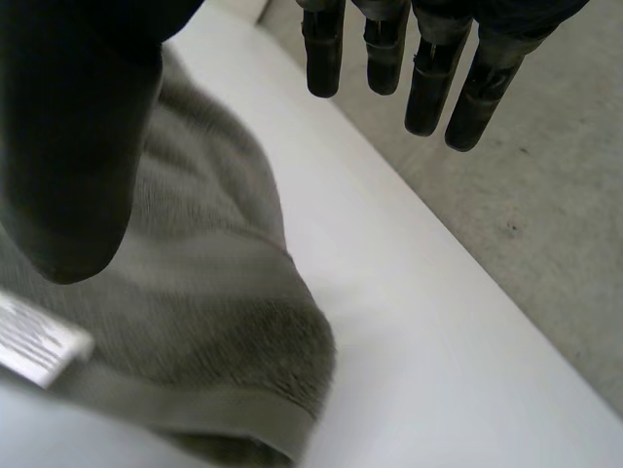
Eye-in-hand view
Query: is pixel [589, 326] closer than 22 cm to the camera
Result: No.
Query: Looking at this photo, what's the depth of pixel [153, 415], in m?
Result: 0.173 m.
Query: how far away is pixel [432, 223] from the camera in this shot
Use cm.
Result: 63.5 cm.
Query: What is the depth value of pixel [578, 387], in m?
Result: 0.503 m.
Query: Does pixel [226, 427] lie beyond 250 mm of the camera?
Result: No.
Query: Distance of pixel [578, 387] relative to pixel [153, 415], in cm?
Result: 55.5 cm.
